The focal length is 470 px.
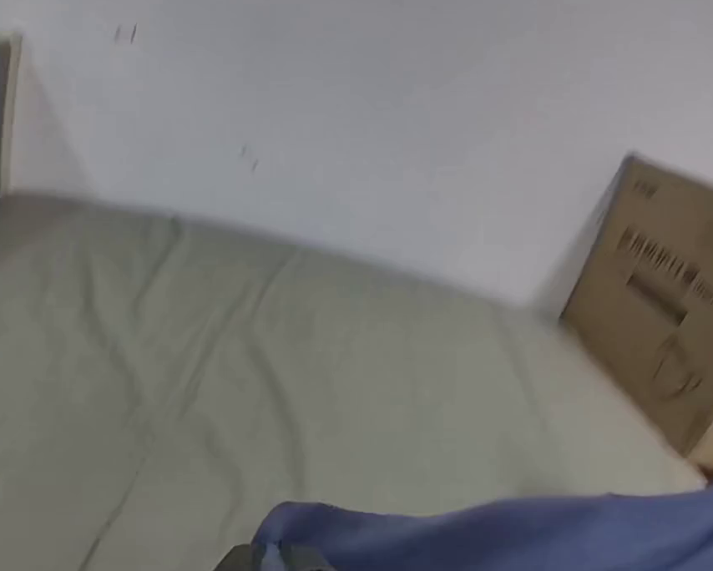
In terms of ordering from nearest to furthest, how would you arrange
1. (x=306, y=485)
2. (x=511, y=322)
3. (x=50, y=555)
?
1. (x=50, y=555)
2. (x=306, y=485)
3. (x=511, y=322)

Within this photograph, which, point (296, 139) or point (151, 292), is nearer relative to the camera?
point (151, 292)

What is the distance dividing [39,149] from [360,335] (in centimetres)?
88.4

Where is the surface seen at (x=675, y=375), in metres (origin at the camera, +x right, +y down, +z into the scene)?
(0.688, 0.161, 0.872)

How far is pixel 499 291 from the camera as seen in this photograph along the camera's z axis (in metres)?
1.278

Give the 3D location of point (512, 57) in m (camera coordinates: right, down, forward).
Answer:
(0.387, -0.550, 1.044)

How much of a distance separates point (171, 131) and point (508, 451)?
938 millimetres

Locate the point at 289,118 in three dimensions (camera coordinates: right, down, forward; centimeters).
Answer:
(-14.1, -38.2, 103.5)

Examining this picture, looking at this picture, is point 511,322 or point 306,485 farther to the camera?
point 511,322

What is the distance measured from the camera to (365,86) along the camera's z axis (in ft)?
3.386

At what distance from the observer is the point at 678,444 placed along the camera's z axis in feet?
2.626

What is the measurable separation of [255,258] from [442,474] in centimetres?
58.6

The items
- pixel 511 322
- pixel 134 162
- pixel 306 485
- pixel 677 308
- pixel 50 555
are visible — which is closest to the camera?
pixel 50 555

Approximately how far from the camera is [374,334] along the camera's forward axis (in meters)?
0.785

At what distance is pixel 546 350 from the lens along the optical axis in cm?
102.5

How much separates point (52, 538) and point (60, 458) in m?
0.087

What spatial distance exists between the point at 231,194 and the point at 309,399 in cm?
67.1

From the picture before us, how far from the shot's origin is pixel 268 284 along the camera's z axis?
836mm

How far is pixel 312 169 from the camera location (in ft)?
3.573

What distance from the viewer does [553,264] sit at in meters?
1.271

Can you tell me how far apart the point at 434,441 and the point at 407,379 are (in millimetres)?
131

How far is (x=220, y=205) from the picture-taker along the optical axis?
1.085 meters
